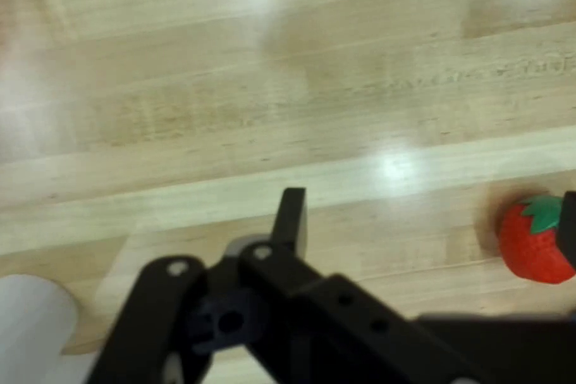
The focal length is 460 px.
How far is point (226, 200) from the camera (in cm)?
24.5
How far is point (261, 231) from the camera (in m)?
0.26
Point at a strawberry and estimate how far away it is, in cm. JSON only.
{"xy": [535, 261], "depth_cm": 22.3}
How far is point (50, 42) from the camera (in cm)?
20.5
